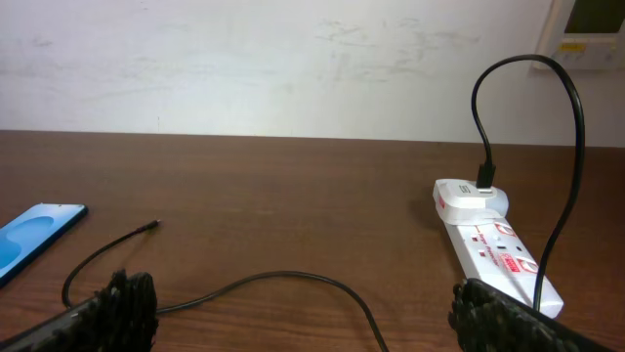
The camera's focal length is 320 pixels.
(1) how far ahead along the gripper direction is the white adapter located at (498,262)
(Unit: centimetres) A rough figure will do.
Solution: 17 centimetres.
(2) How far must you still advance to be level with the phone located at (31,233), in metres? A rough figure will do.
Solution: 0.23 metres.
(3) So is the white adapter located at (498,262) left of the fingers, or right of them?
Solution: Right.
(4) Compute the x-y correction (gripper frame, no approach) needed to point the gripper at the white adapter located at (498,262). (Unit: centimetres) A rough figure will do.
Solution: 18 centimetres right, then 13 centimetres down.
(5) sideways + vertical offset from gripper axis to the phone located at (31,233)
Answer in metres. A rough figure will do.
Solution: 0.33 metres left, then 0.14 metres down.
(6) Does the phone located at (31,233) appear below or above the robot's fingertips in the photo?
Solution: Above.
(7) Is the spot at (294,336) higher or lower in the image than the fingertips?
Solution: Lower.
